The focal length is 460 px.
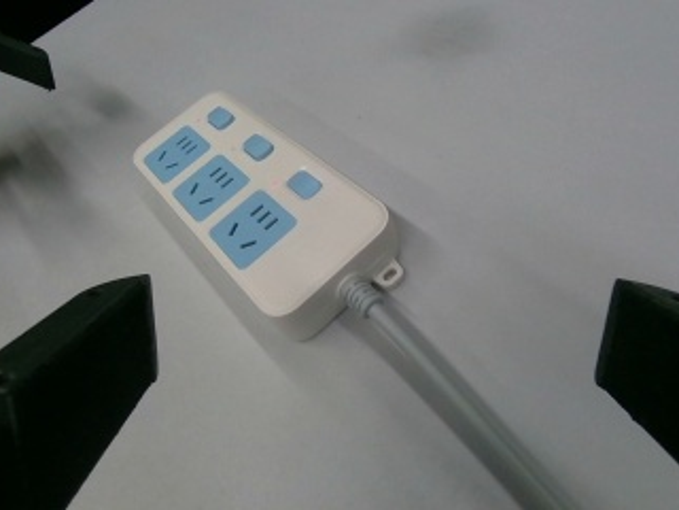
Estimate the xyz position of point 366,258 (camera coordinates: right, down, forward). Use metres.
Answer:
(0.011, 0.001, 0.199)

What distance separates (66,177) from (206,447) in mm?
245

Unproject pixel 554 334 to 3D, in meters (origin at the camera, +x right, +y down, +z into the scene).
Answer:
(0.085, 0.031, 0.183)

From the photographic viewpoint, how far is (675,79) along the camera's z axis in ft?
0.758

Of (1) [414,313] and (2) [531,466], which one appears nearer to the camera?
(2) [531,466]

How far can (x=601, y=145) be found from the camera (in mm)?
223

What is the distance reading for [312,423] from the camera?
191 millimetres

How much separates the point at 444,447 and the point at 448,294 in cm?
6.4

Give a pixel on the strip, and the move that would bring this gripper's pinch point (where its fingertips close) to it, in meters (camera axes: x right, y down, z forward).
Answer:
(255, 217), offset (-0.046, -0.024, 0.107)

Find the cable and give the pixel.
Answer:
(442, 387)

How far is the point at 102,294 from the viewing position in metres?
0.084

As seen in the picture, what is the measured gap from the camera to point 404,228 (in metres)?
0.229

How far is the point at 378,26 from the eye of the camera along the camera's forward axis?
0.326 meters

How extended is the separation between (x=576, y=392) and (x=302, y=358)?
11.0 centimetres

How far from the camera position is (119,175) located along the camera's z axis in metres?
0.319

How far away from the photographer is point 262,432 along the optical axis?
7.64 inches

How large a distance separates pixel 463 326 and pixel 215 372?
0.115 metres

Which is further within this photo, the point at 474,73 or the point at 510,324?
the point at 474,73

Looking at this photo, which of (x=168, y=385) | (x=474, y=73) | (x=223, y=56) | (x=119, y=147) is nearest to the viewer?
(x=168, y=385)
